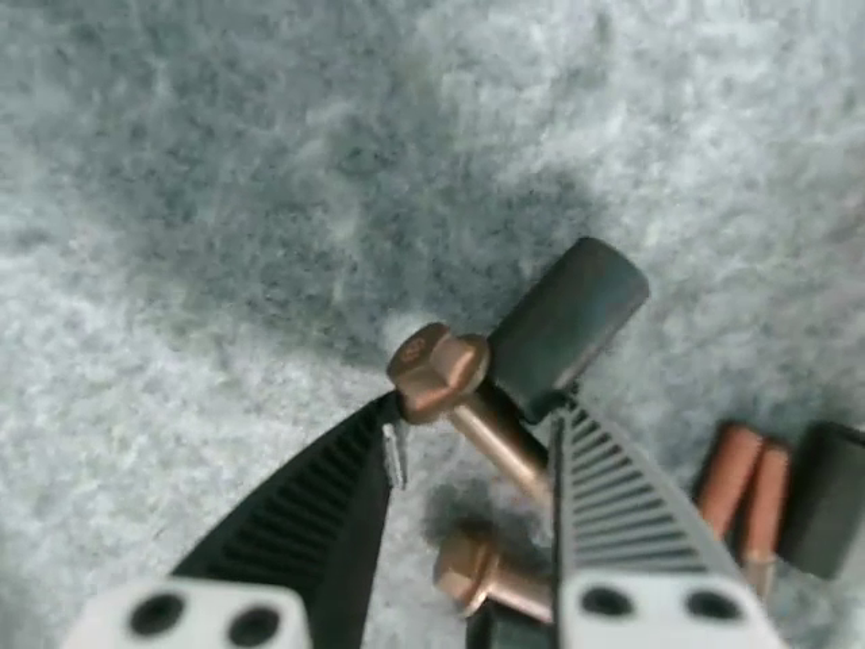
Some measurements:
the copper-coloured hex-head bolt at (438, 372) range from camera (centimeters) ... 10.1
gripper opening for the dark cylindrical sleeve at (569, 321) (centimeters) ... 1.8
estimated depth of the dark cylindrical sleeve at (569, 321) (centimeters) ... 11.5
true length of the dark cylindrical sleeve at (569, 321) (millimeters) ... 34
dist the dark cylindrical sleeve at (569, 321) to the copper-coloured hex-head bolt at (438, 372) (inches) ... 1.2
